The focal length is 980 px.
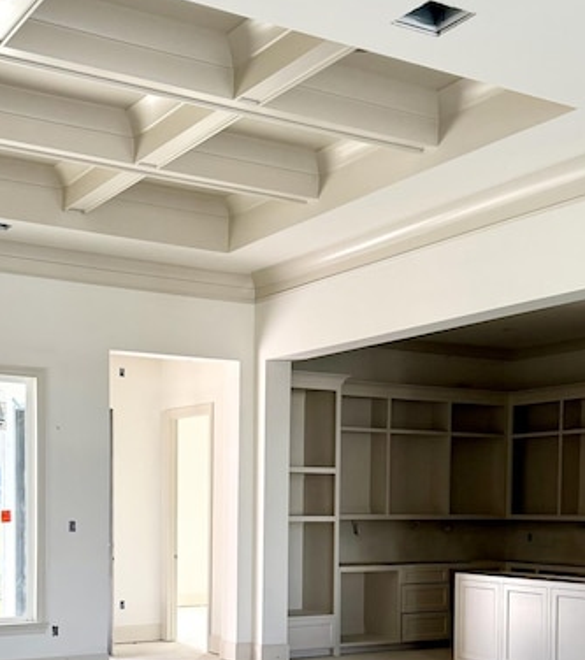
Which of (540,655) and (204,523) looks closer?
(540,655)

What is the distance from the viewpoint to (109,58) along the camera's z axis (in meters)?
4.60

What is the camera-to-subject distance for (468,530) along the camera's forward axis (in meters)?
10.0

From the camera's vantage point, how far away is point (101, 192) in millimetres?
6452

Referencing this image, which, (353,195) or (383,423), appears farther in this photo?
(383,423)

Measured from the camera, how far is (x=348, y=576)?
9.22m

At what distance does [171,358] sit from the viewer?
8.31 metres

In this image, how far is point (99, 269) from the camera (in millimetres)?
7589

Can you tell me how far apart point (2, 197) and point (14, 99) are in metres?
1.24

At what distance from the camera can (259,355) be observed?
27.2 feet

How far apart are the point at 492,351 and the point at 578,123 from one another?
5.29 m

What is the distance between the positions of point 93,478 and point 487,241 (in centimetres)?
341

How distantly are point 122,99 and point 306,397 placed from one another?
3.91 m

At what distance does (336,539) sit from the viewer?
8576 mm

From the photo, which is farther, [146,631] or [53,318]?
[146,631]

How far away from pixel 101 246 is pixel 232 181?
1.60m

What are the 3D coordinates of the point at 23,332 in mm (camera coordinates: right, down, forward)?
(-2010, 19, 7239)

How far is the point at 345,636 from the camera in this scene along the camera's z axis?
887 cm

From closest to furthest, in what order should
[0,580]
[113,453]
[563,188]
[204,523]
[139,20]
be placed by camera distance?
[139,20] → [563,188] → [0,580] → [113,453] → [204,523]

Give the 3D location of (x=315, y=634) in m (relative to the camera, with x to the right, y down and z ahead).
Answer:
(0.20, 2.65, 8.34)

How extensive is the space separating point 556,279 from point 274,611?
12.5 ft

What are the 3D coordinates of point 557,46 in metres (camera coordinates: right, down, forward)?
(1.09, -1.16, 4.27)

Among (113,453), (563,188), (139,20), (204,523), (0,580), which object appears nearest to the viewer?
(139,20)
